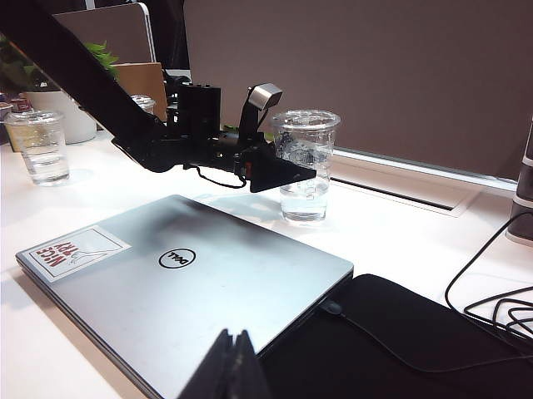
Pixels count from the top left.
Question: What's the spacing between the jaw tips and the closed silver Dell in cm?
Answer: 31.3 cm

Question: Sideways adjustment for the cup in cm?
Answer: 4.7 cm to the right

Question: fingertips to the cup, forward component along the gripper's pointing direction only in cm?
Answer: 38.3 cm

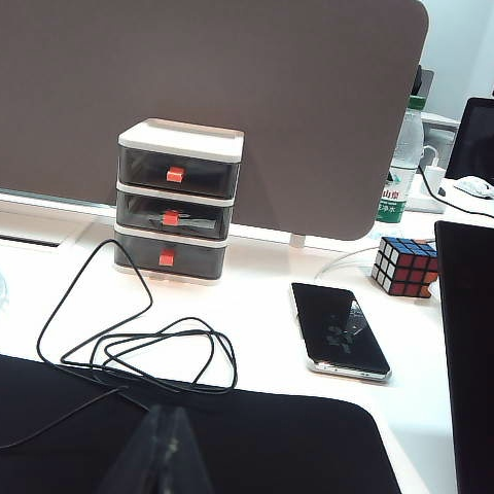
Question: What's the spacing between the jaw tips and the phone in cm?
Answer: 39.8 cm

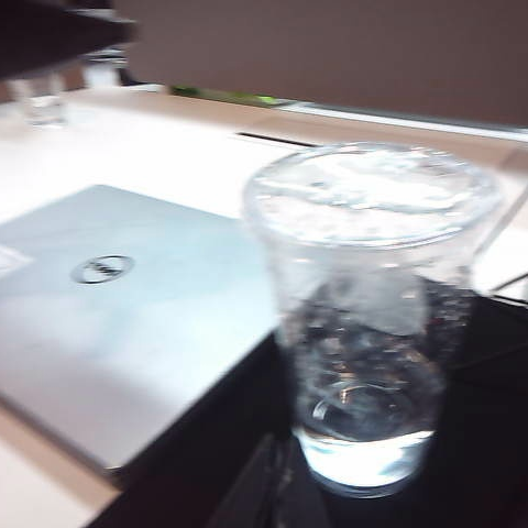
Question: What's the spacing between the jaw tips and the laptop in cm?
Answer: 28.0 cm

